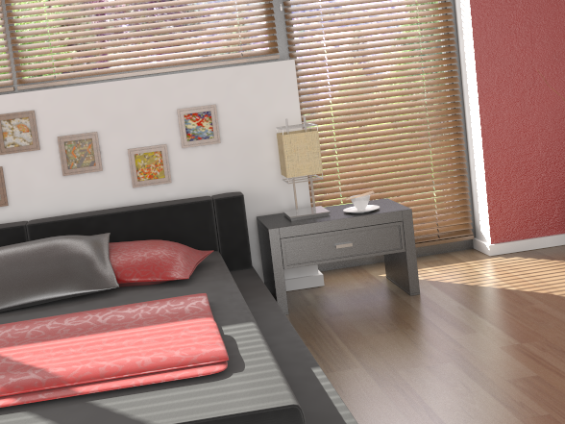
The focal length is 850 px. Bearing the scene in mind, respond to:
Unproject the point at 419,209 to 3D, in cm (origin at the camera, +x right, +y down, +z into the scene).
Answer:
(78, -2, 490)

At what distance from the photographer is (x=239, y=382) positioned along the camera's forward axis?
2.40 meters

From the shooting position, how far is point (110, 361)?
2529mm

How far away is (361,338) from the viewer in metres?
3.63

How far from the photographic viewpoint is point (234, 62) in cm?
458

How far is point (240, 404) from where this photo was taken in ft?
7.35

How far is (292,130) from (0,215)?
1.55m

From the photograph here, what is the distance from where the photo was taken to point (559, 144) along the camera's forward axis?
4791 mm

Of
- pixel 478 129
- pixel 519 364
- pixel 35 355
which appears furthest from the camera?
pixel 478 129

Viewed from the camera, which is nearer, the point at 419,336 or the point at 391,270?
the point at 419,336

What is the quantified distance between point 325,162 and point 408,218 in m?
0.84

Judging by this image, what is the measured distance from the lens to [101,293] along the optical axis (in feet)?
11.8

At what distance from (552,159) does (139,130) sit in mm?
2274

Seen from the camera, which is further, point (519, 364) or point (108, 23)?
point (108, 23)

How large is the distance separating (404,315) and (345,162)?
119 cm

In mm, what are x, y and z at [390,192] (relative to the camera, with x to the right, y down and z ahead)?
(609, -110, 4863)

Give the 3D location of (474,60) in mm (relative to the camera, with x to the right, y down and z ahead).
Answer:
(1035, -823, 4648)

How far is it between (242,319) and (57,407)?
2.70 feet

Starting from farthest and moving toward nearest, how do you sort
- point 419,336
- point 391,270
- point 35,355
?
point 391,270 → point 419,336 → point 35,355

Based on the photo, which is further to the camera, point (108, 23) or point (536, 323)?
point (108, 23)

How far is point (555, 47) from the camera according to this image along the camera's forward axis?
4.71 meters

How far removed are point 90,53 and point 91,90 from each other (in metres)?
0.34

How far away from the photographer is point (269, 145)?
174 inches
